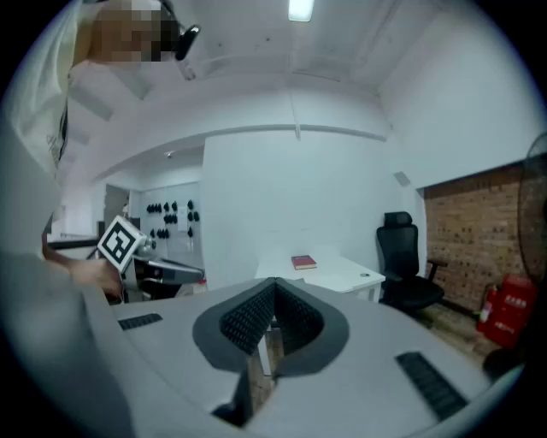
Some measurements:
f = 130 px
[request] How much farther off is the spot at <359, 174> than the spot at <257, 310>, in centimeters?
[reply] About 112.6 centimeters
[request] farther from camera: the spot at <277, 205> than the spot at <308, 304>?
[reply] Yes
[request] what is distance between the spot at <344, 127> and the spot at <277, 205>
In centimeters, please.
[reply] About 118.6 centimeters
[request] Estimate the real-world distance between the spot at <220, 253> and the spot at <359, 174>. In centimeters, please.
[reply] About 164.8 centimeters
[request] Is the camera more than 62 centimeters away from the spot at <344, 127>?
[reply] Yes
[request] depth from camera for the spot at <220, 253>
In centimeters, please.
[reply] About 116.4 centimeters
